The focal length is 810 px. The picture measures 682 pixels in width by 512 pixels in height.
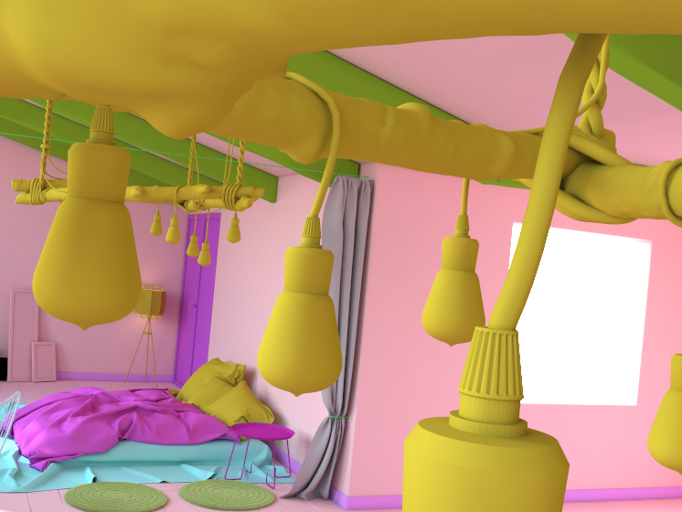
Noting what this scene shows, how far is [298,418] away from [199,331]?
3.74 m

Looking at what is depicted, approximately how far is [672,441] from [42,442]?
6865 millimetres

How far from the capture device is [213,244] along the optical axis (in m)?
11.0

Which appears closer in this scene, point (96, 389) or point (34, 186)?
point (34, 186)

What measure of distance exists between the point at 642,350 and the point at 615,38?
18.9 feet

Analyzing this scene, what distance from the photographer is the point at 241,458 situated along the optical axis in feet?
25.8

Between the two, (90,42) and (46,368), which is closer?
(90,42)

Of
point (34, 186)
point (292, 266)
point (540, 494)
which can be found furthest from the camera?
point (34, 186)

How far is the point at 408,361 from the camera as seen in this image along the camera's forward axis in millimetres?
6996

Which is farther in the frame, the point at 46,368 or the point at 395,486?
the point at 46,368

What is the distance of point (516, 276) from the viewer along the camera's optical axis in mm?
300

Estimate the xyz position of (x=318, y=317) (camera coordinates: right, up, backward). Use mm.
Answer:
(-26, -71, -930)

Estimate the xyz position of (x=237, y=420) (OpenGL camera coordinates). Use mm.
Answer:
(-1042, -1646, -8073)

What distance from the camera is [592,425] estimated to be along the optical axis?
311 inches

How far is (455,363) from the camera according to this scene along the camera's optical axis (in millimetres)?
7208

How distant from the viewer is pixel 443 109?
5.06 m

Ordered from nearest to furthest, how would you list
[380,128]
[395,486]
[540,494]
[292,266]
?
1. [540,494]
2. [292,266]
3. [380,128]
4. [395,486]

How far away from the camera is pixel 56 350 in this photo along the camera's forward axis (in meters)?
11.5

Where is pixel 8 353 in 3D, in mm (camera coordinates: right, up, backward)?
(-4577, -1341, -10926)

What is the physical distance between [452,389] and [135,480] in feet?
9.45

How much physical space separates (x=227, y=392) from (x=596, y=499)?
12.6 feet

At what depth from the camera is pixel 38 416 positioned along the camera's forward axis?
7735 mm

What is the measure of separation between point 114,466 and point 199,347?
389 centimetres
